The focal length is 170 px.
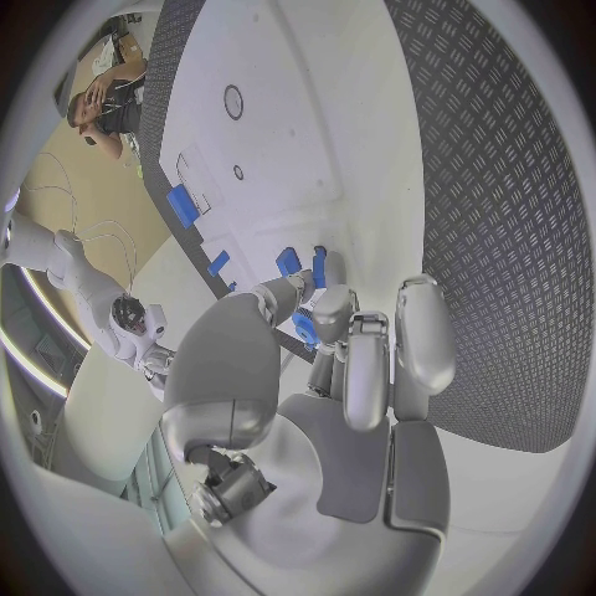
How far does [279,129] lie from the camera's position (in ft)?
0.288

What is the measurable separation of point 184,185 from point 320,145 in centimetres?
26.3

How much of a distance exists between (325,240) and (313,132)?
2.56 inches

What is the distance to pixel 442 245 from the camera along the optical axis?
0.085 m

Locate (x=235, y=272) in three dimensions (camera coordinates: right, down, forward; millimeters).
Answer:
(-116, -38, 281)

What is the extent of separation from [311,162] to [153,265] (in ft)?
5.305

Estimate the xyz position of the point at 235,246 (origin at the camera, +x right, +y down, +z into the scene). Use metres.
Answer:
(-0.097, -0.062, 0.230)

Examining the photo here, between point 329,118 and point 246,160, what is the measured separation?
7.9 centimetres

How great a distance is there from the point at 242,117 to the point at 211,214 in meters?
0.163

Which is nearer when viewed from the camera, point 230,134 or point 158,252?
point 230,134

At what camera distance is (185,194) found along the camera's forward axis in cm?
22.4

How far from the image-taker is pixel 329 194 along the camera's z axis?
4.02 inches

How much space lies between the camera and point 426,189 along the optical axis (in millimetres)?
74

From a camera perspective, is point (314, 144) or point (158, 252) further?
point (158, 252)

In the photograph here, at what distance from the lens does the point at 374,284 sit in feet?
0.433

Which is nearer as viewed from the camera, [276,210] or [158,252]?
[276,210]

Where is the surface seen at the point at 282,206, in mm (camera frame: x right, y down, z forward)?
(-16, -62, 131)

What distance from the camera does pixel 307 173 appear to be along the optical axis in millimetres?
100

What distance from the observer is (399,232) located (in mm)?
93

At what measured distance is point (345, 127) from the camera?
71mm

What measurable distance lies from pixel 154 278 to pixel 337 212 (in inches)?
62.93

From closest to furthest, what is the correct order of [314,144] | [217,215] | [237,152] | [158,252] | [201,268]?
[314,144], [237,152], [217,215], [201,268], [158,252]

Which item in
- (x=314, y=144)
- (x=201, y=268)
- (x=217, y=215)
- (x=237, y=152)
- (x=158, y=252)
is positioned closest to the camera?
(x=314, y=144)
